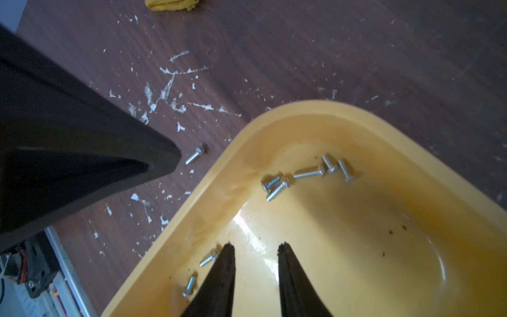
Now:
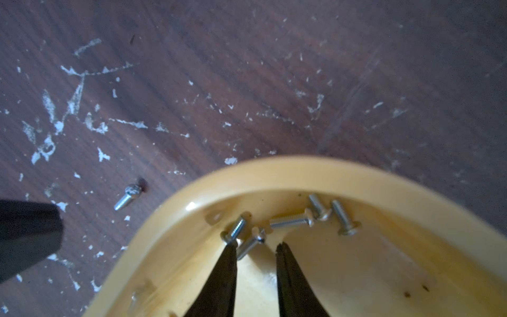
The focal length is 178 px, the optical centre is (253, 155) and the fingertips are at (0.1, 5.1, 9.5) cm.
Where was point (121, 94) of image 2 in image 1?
[197, 87]
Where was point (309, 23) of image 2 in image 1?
[329, 43]
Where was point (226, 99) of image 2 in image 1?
[269, 91]
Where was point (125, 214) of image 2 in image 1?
[190, 168]
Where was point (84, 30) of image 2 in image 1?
[178, 45]
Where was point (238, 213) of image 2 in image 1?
[272, 169]
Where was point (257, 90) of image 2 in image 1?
[291, 85]
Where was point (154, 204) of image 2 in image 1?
[212, 162]
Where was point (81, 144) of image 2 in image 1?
[166, 119]
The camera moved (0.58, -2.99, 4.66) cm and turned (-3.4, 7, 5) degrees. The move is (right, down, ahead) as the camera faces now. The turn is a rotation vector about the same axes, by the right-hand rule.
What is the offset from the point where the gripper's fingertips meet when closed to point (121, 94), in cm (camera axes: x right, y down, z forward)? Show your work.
Match in image 1: (197, 87)
Lens distortion: small
Corrected for the turn = (197, 87) rotated by (3.4, -7, -5) degrees = (163, 77)
Disparity in x = 163 - 121 = 42 px
Pixels from centre = 163 - 253 = -90 px
Depth = (focal length * move right - pixels from centre * move ahead) / disparity = (178 * 0.58 - (-90) * 4.66) / 42 = (103.24 - (-419.4)) / 42 = 522.64 / 42 = 12.4 cm
Right of the camera: about -9.2 cm
Down from the camera: about -4.0 cm
From the fingertips = (right, down, depth) - fingertips = (-9.2, -4.0, 12.4) - (0.1, 5.1, 9.5) = (-9.3, -9.1, 2.9) cm
Between the fingers? no
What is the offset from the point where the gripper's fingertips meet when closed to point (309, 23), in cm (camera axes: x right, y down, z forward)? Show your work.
Match in image 1: (329, 43)
Lens distortion: small
Corrected for the turn = (329, 43) rotated by (3.4, -7, -5) degrees = (297, 27)
Disparity in x = 297 - 309 = -12 px
Pixels from centre = 297 - 253 = 44 px
Depth = (focal length * move right - pixels from centre * move ahead) / disparity = (178 * 0.58 - 44 * 4.66) / (-12) = (103.24 - 205.04) / (-12) = -101.8 / (-12) = 8.5 cm
Right of the camera: about 2.7 cm
Down from the camera: about -5.9 cm
From the fingertips = (right, down, depth) - fingertips = (2.7, -5.9, 8.5) - (0.1, 5.1, 9.5) = (2.6, -11.0, -1.0) cm
Between the fingers? no
